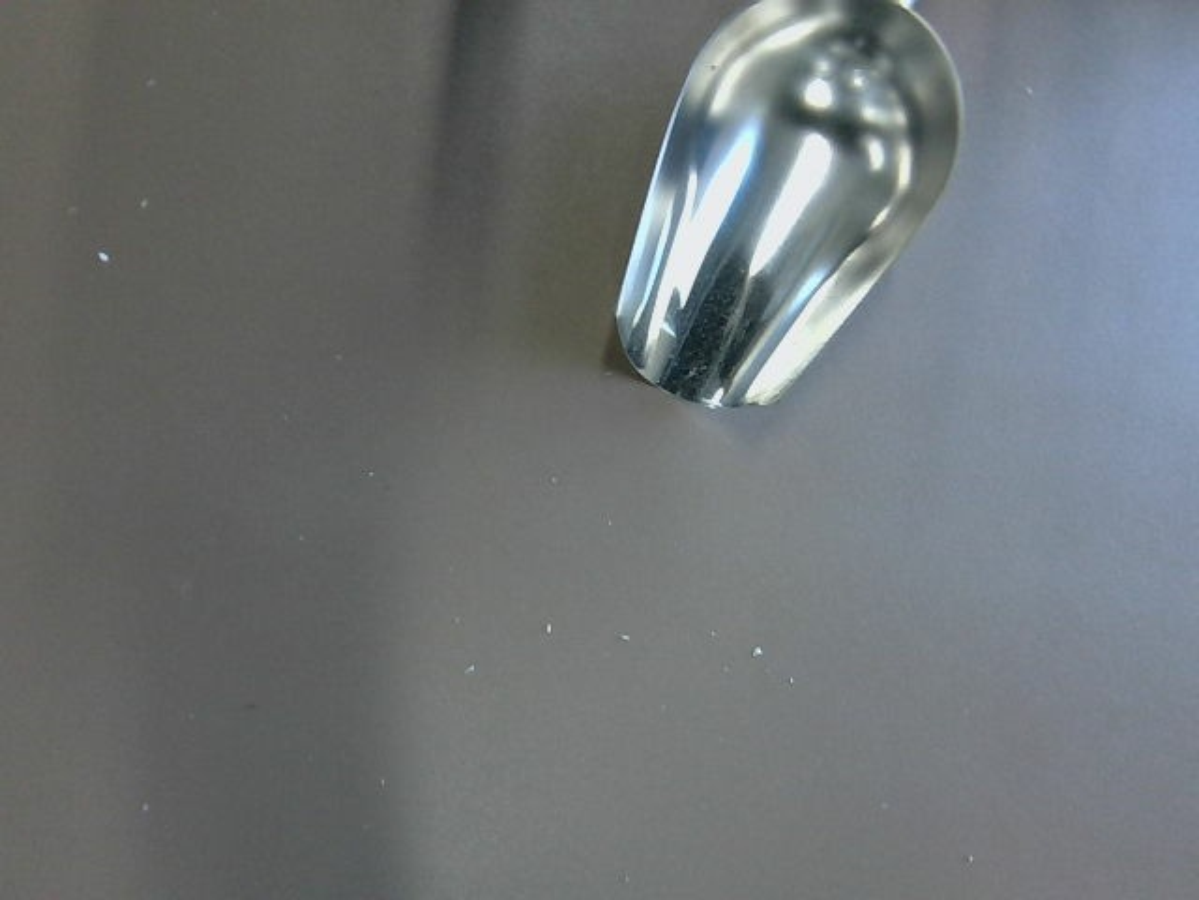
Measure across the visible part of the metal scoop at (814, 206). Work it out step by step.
Actual span: about 9.3 cm
Endpoints: (662, 146), (906, 243)
Apparent span = sqrt((906 - 662)^2 + (243 - 146)^2) = 263 px
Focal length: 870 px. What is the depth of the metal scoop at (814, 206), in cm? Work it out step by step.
Depth = focal length * actual span / apparent span = 870 * 9.3 / 263 = 30.8 cm
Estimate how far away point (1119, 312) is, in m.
0.35
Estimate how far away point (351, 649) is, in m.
0.32
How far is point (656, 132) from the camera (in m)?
0.33
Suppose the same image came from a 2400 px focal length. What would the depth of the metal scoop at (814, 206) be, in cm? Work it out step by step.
Depth = focal length * actual span / apparent span = 2400 * 9.3 / 263 = 84.9 cm
